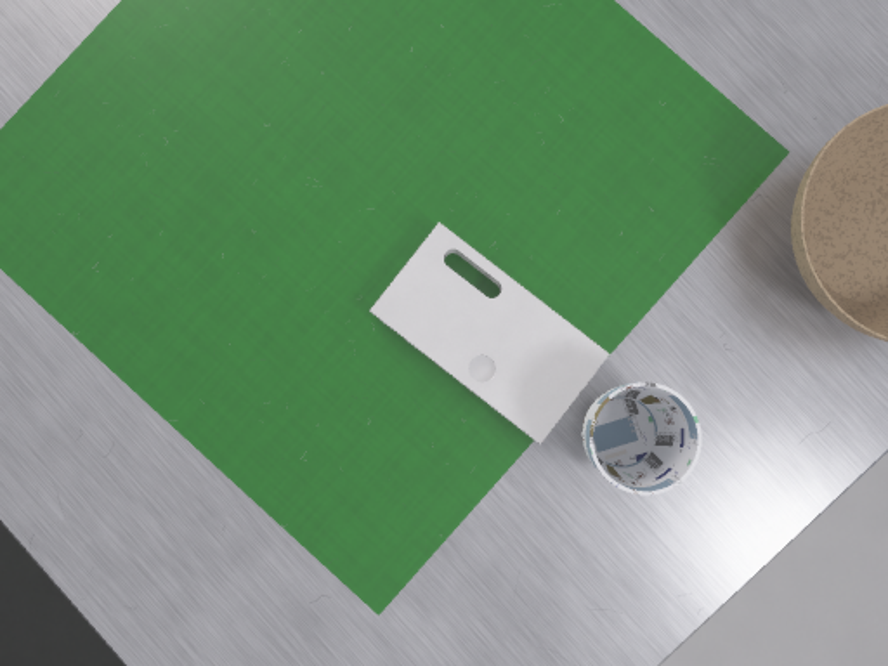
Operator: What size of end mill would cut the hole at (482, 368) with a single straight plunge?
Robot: approx. 0.015 m
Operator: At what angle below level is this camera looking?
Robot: approx. 87°
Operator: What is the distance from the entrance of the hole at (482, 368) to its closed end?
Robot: approx. 0.003 m
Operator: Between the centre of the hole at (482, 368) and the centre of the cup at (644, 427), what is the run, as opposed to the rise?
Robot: approx. 0.087 m
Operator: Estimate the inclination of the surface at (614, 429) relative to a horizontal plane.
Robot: approx. 0°
